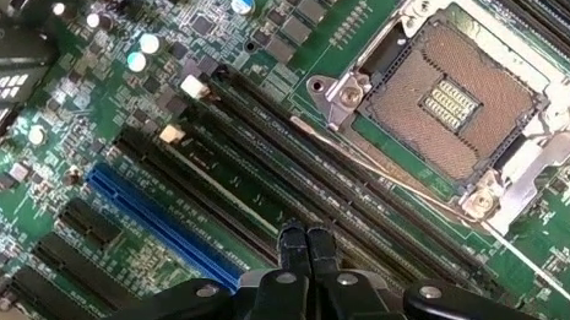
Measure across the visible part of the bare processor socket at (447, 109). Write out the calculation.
Physical span: about 6.4 cm
Opposite edges: (413, 152), (512, 30)
Apparent span = sqrt((512 - 413)^2 + (152 - 30)^2) = 157 px
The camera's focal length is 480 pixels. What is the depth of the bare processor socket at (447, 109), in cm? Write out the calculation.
Distance from the camera = focal length * physical span / apparent span = 480 * 6.4 / 157 = 19.6 cm
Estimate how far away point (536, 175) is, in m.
0.189
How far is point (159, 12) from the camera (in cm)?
20.5
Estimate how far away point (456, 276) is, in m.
0.203
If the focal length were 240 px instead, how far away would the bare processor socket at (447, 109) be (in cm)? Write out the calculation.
Distance from the camera = focal length * physical span / apparent span = 240 * 6.4 / 157 = 9.8 cm
